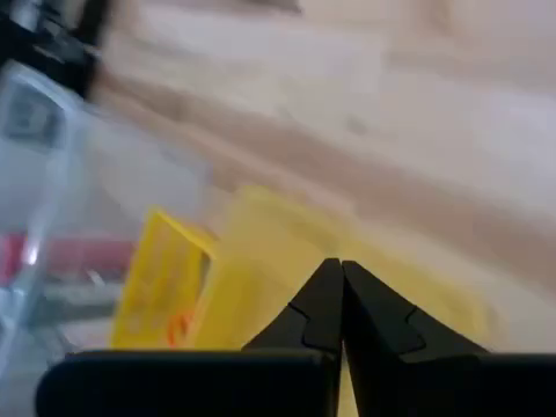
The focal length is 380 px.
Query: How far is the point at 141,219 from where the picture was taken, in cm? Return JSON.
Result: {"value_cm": 34}
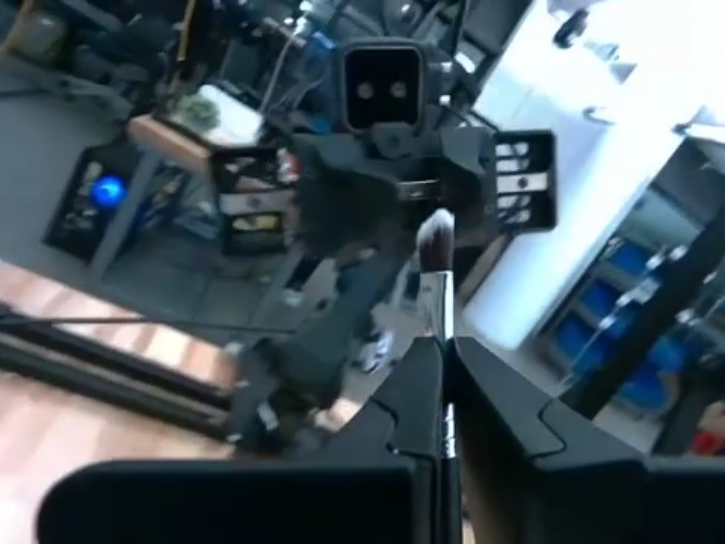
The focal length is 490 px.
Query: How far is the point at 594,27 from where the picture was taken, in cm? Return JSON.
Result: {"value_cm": 438}
